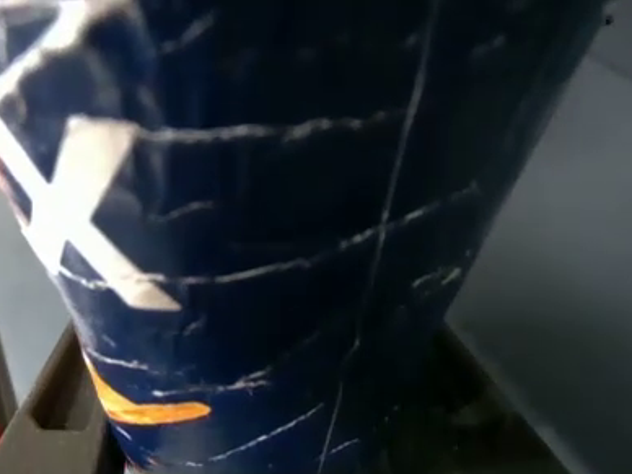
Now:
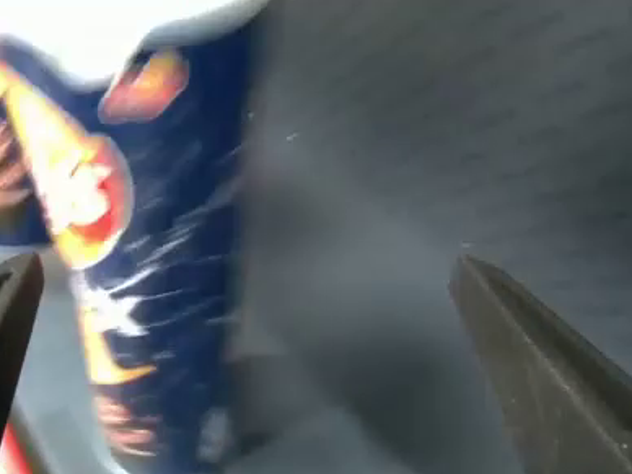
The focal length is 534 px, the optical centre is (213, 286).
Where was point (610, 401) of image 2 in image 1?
on the gripper
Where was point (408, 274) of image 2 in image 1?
out of view
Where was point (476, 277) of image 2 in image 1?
on the gripper
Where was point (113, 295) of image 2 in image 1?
moved
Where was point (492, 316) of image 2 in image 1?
on the gripper
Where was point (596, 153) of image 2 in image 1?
out of view
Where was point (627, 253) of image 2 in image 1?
out of view
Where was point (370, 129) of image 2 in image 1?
out of view
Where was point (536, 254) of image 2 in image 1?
out of view
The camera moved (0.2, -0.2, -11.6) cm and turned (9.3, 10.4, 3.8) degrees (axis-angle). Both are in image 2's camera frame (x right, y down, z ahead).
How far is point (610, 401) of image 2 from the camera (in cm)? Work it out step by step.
Match in image 1: it moves with the camera, so can't triangulate
Estimated depth ≈ 8.2 cm
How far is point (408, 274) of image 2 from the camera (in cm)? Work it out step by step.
Match in image 1: out of view, so can't triangulate
Estimated depth ≈ 34.4 cm
